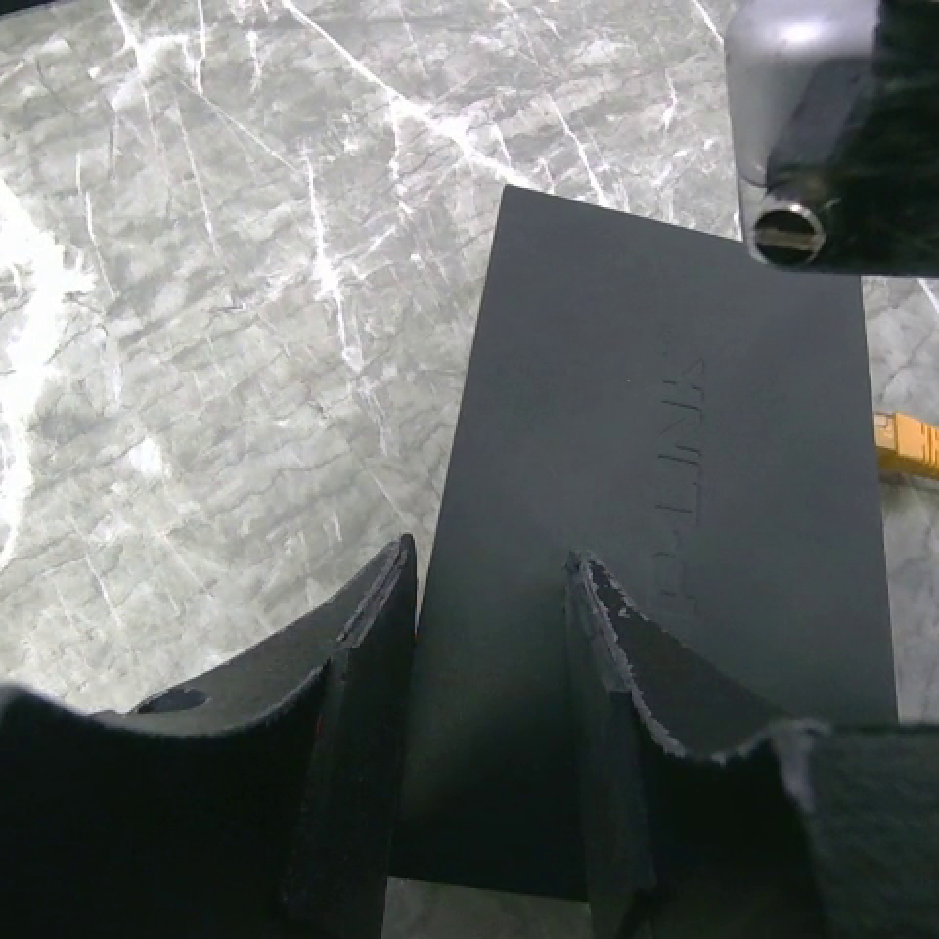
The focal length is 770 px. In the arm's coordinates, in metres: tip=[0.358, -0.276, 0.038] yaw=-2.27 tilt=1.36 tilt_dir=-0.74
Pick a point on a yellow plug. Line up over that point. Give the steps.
Yellow plug: pixel (916, 448)
Where the gripper would land: (498, 566)
Offset right in the picture: about 0.106 m
Offset up in the picture: about 0.043 m
Picture right, in the arm's axes = (cos(yaw), sin(yaw)) = (cos(-2.27), sin(-2.27)) = (-0.644, -0.765)
Picture up, in the arm's axes = (-sin(yaw), cos(yaw)) = (0.765, -0.644)
Move = offset right * picture right + offset up * picture up = 0.106 * (-0.644, -0.765) + 0.043 * (0.765, -0.644) = (-0.035, -0.109) m
Target = tip + move = (0.358, -0.276) + (-0.035, -0.109) = (0.323, -0.385) m
Distance to move = sqrt((-0.035)^2 + (-0.109)^2) = 0.114 m
Already lined up (within 0.02 m)? 0.114 >= 0.02, so no
